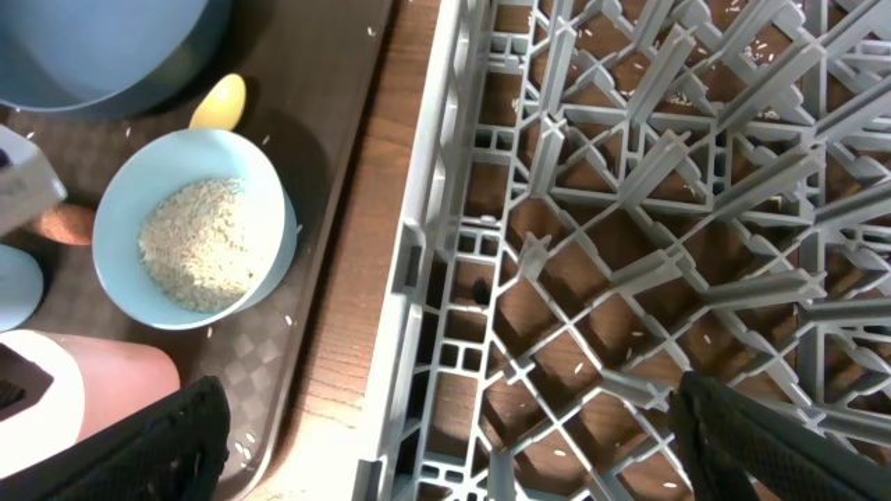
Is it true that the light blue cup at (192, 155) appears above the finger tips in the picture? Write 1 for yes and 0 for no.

1

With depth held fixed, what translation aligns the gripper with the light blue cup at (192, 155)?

Left 15.7 cm, up 0.7 cm

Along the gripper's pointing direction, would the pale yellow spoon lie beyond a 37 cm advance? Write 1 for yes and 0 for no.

0

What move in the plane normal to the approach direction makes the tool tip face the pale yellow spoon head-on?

Left 15.7 cm, up 2.8 cm

